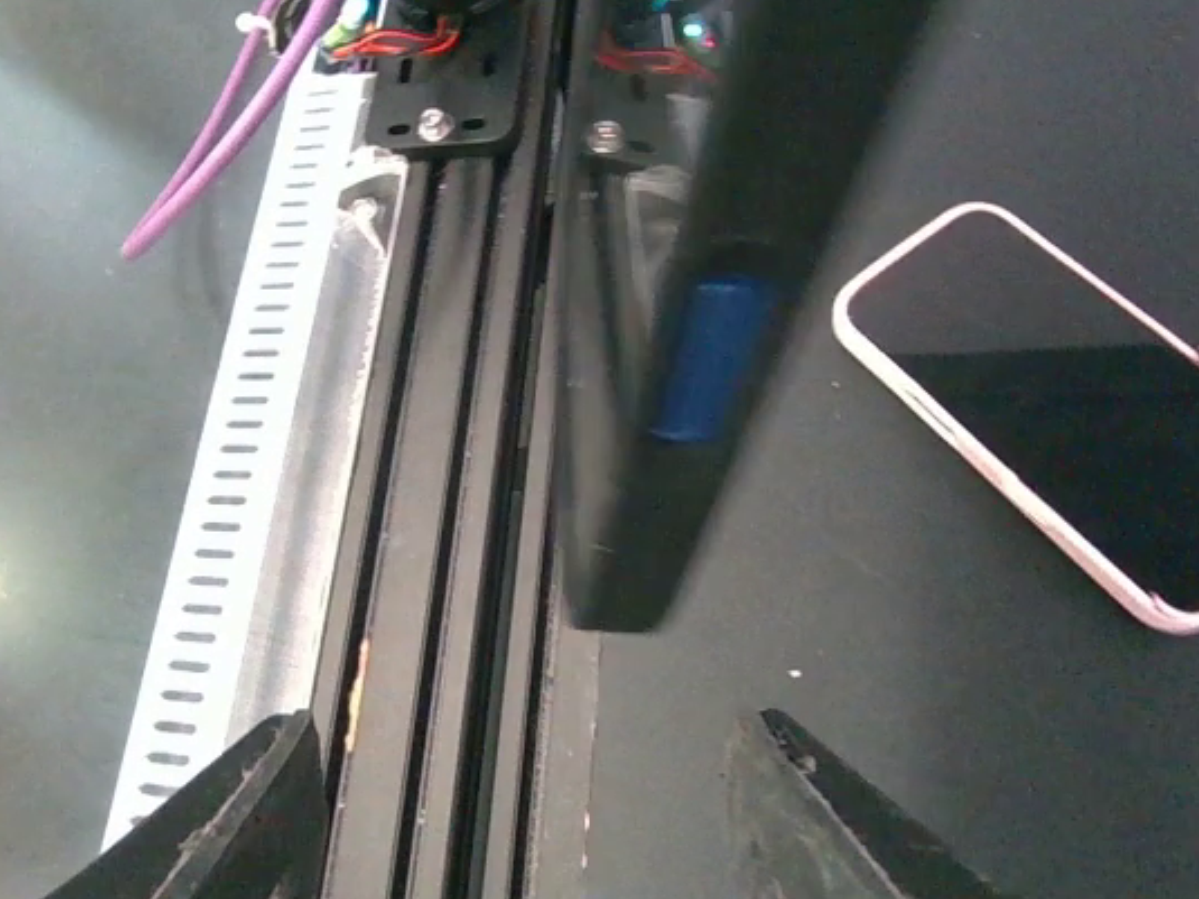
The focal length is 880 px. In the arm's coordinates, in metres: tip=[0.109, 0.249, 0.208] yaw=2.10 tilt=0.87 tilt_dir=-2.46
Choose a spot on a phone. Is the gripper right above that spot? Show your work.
Phone: at (1079, 404)
Where the gripper would land: (637, 805)
Offset right in the picture: about 0.150 m
Offset up in the picture: about 0.121 m
Picture right, in the arm's axes = (cos(yaw), sin(yaw)) = (cos(2.10), sin(2.10)) = (-0.505, 0.863)
Picture up, in the arm's axes = (-sin(yaw), cos(yaw)) = (-0.863, -0.505)
Move = offset right * picture right + offset up * picture up = 0.150 * (-0.505, 0.863) + 0.121 * (-0.863, -0.505) = (-0.180, 0.068) m
Target = tip + move = (0.109, 0.249) + (-0.180, 0.068) = (-0.071, 0.317) m
Distance to move = sqrt((-0.180)^2 + 0.068^2) = 0.192 m
Lined up (within 0.02 m)? 0.192 >= 0.02, so no
